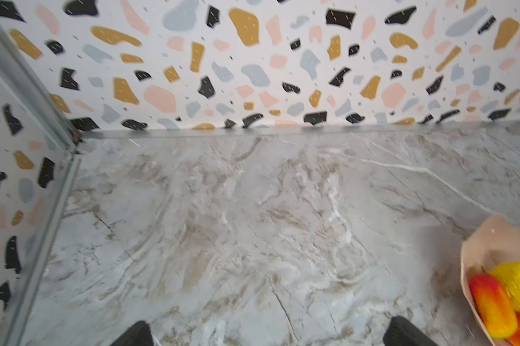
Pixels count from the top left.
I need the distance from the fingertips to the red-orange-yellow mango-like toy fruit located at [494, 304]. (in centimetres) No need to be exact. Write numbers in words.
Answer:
Forty centimetres.
